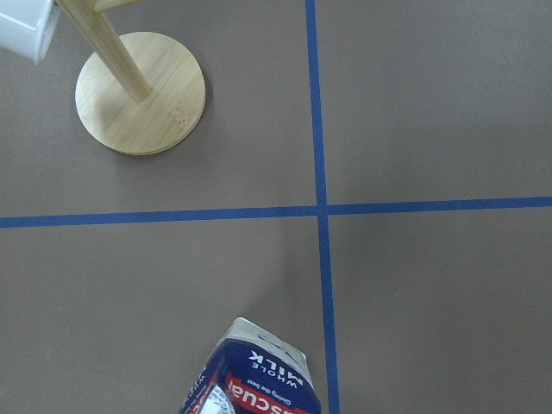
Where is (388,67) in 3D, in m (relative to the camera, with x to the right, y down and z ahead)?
(0.116, -0.146, 0.414)

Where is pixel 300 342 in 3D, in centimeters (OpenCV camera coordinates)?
(2.2, 12.4, 37.3)

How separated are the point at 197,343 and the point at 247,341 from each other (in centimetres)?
12.5

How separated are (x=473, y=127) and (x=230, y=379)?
0.342 metres

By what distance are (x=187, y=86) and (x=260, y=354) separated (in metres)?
0.268

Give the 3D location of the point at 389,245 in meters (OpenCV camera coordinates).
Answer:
(0.109, 0.035, 0.387)

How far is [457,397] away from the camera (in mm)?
367

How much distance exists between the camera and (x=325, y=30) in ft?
1.376

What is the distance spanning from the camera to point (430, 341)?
0.374 meters

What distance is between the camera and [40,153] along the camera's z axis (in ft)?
1.297

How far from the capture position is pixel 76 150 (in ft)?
1.300

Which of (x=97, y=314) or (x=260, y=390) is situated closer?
(x=260, y=390)

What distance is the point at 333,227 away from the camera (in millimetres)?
389

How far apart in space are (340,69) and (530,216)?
240 millimetres

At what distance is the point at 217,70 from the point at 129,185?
0.482ft

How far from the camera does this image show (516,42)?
0.420 meters

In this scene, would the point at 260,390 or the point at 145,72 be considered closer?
the point at 260,390

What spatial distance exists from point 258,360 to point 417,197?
0.777 feet

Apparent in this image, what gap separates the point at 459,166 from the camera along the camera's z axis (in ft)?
1.311

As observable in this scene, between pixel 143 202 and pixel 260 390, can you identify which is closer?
pixel 260 390

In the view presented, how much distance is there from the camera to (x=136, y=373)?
0.367 meters
